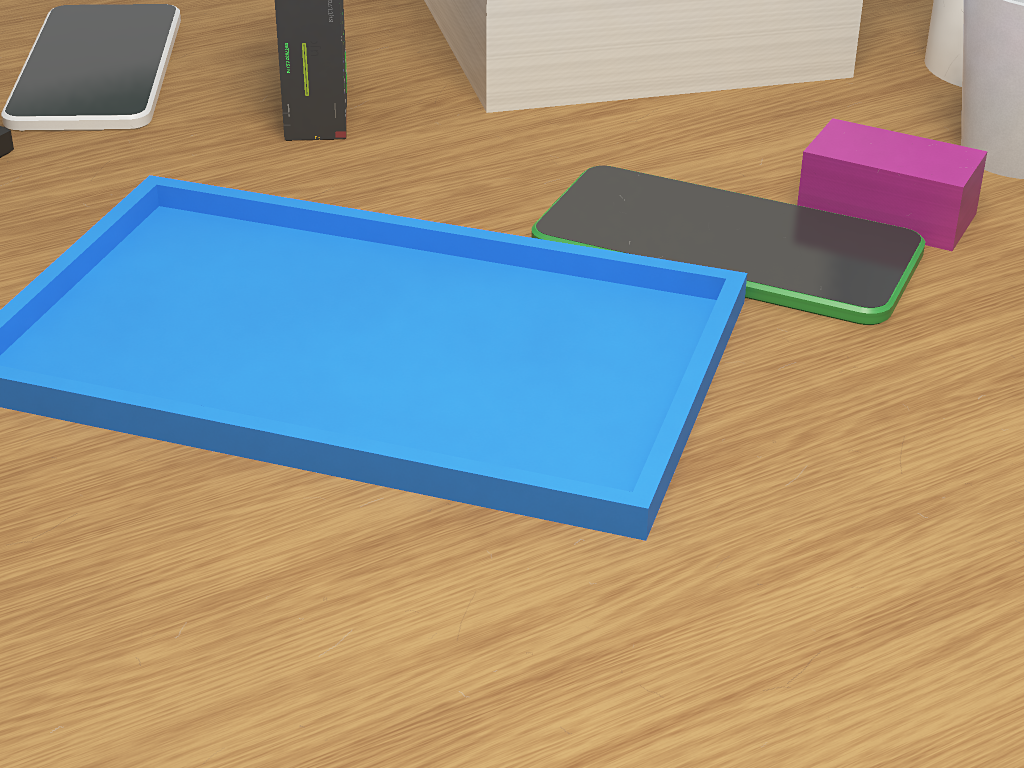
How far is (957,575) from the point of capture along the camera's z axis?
0.572m

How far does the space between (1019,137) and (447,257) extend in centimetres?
27.8

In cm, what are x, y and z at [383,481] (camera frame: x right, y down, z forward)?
(-4.6, 3.5, 60.8)

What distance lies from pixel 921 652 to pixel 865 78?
1.475ft

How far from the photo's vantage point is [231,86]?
896 millimetres

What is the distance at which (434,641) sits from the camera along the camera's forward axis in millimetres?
543

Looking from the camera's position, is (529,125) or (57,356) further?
(529,125)

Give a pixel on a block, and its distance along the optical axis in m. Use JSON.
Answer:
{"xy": [893, 180], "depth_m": 0.752}

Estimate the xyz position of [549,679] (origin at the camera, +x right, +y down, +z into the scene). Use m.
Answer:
(0.012, 0.091, 0.529)

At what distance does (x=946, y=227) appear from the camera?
2.465 ft

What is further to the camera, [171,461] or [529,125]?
[529,125]

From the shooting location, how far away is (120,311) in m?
0.702

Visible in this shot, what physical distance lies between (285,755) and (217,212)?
0.333m

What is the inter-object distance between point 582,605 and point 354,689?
8.1cm

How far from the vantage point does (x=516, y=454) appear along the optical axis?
0.621 m

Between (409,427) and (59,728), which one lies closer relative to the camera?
(59,728)

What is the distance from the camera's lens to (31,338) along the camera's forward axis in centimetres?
68.4

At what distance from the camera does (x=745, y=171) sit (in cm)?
81.9
